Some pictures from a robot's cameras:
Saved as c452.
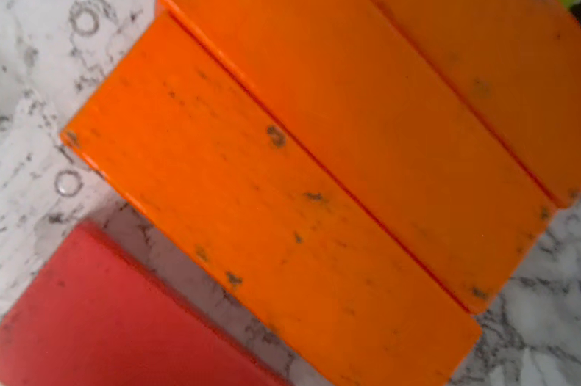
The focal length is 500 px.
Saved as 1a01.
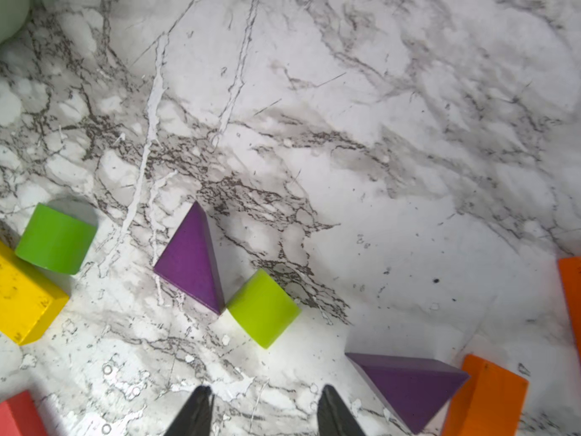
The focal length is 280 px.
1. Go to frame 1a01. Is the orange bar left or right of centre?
right
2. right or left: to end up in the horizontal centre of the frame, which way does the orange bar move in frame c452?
right
